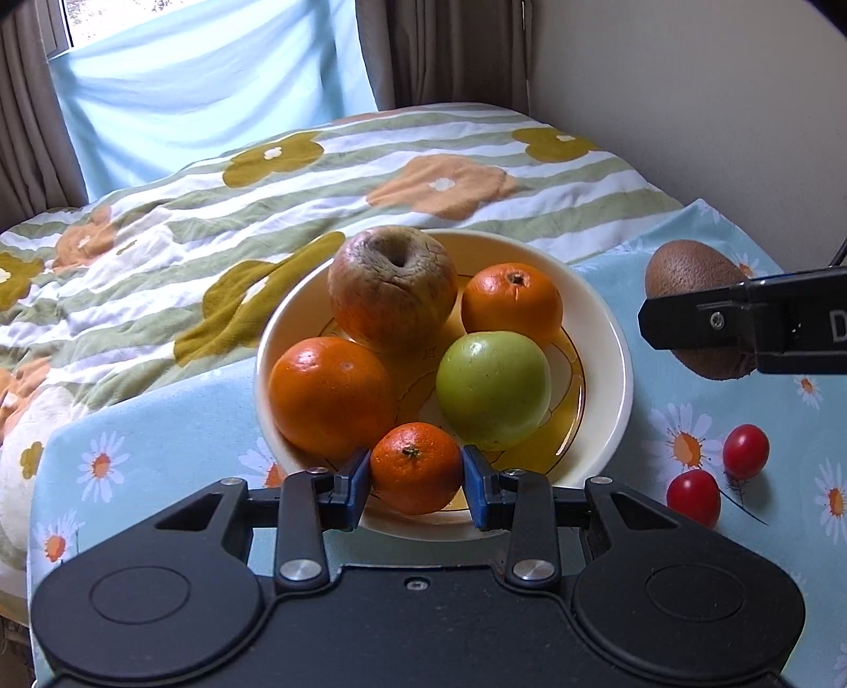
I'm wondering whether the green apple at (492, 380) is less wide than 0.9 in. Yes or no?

no

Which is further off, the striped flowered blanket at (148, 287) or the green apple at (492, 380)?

the striped flowered blanket

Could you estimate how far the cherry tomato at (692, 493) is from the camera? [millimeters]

150 mm

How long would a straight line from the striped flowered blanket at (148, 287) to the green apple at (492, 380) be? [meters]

0.71 m

